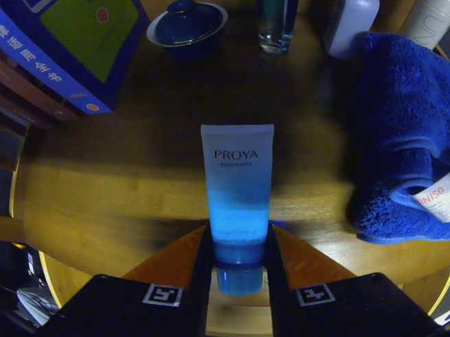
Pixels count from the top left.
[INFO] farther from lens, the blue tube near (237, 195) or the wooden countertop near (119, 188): the wooden countertop
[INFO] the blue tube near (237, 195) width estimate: 3 centimeters
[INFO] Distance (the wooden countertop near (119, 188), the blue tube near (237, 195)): 11 centimeters
